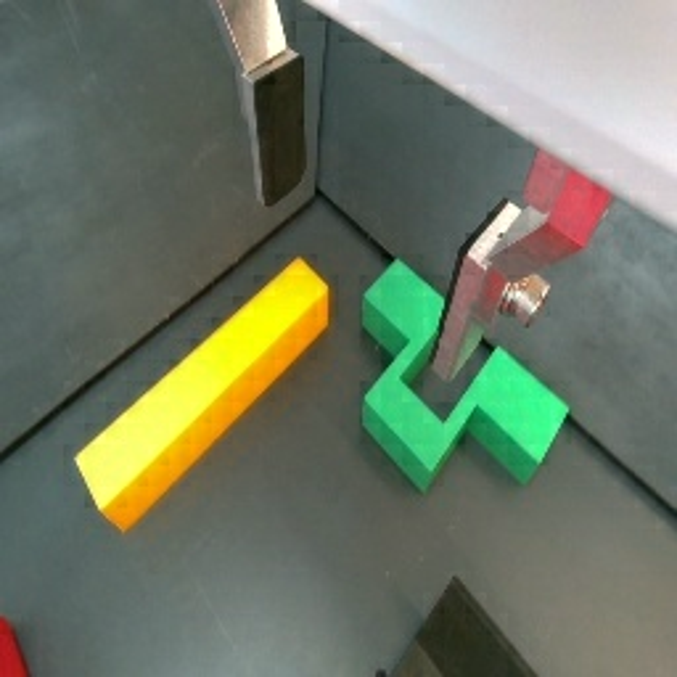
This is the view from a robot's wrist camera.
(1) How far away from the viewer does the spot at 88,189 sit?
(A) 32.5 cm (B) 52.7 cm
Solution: (A)
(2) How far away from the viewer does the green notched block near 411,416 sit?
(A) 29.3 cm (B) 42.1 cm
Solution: (A)
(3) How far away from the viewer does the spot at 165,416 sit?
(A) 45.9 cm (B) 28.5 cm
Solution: (B)
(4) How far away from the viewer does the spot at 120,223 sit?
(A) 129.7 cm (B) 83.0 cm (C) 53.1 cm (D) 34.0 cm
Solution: (D)
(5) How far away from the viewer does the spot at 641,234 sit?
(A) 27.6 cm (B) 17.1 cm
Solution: (A)
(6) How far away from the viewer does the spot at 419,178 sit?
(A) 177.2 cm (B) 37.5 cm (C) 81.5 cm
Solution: (B)
